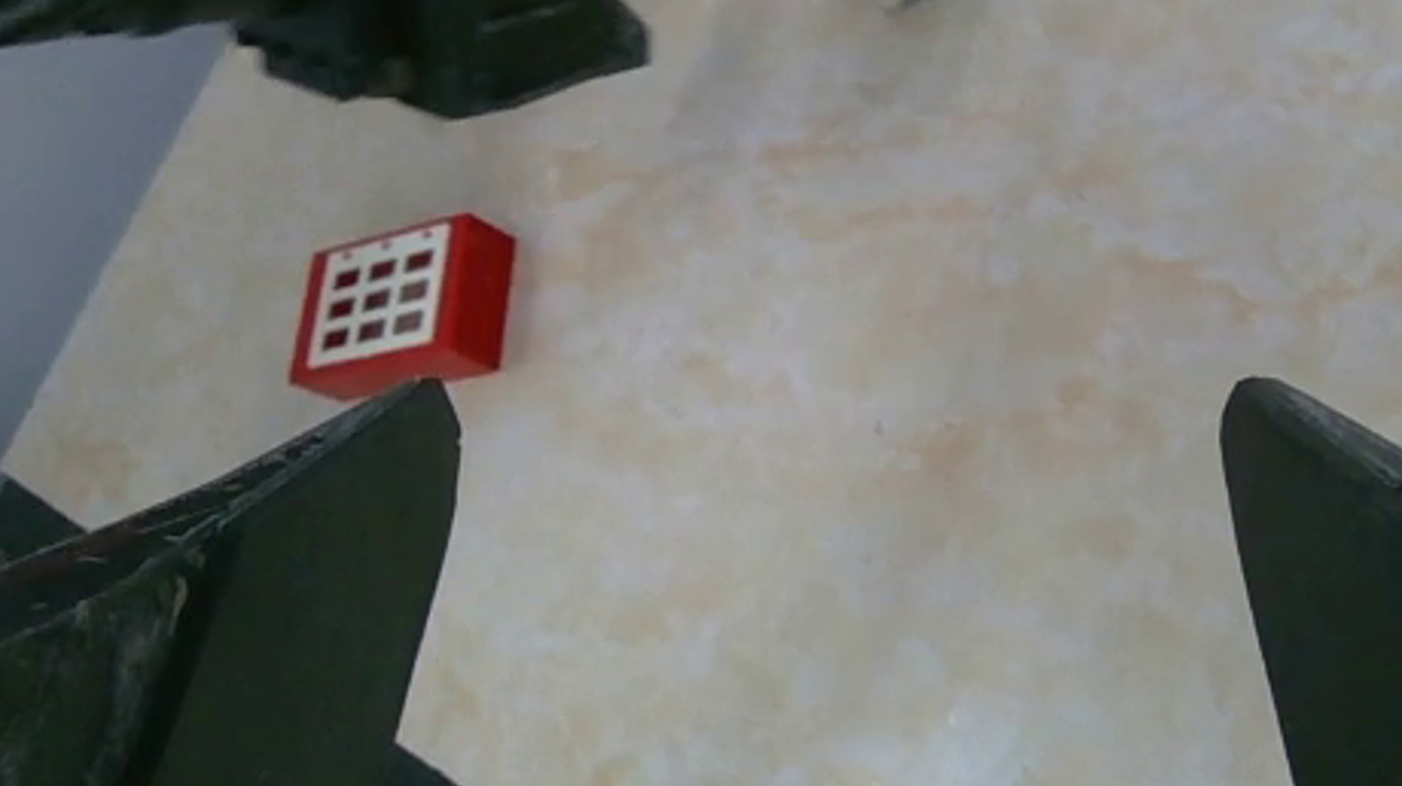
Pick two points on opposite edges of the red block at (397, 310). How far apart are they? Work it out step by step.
True size ≈ 9.8 cm
Edges: (299, 331), (511, 286)
Size in pixels = √((511 − 299)² + (331 − 286)²) = 217 px
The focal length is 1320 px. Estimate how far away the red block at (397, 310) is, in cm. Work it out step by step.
Distance = focal length × true size / size in pixels = 1320 × 9.8 / 217 = 59.6 cm
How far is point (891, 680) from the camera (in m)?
0.427
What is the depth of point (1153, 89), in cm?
46.9
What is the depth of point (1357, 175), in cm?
42.1
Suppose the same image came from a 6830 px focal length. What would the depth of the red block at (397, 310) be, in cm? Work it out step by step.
Distance = focal length × true size / size in pixels = 6830 × 9.8 / 217 = 308.5 cm
